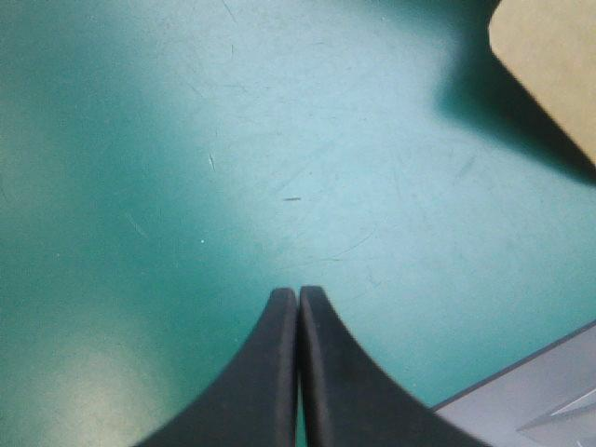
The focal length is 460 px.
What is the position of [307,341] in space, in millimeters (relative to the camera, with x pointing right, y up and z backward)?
(3, -27, -90)

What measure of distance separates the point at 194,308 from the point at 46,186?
9.5 cm

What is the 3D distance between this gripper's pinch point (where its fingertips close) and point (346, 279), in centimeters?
11.1

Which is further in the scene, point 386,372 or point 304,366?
point 386,372

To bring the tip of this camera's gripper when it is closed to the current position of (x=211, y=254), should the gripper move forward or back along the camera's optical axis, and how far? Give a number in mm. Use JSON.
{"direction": "forward", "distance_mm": 106}

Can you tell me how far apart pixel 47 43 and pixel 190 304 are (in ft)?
0.512

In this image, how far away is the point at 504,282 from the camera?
0.233 m

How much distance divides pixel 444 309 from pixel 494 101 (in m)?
0.115

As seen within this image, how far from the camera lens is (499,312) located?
23.0cm

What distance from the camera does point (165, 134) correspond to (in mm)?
237

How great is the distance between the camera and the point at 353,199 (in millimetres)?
236

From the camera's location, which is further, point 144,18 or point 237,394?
point 144,18

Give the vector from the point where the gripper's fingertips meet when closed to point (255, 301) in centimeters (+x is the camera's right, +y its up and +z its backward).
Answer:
(-2.0, -1.7, -10.3)

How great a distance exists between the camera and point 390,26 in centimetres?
25.9

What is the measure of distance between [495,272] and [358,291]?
7.0 centimetres

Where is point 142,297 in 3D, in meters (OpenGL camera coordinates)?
(-0.072, -0.046, -0.220)

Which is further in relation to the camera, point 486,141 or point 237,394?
point 486,141

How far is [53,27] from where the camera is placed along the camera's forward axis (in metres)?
0.247

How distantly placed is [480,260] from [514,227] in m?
0.026

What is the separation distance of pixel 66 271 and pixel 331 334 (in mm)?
174

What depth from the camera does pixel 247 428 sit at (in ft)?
0.202

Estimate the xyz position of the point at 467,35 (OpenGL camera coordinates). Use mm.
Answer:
(96, 92, -259)

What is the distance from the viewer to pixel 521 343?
22.8 cm

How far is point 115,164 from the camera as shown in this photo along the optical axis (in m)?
0.232

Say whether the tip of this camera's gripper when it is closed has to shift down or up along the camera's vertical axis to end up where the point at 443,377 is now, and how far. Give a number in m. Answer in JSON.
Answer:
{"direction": "down", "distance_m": 0.053}
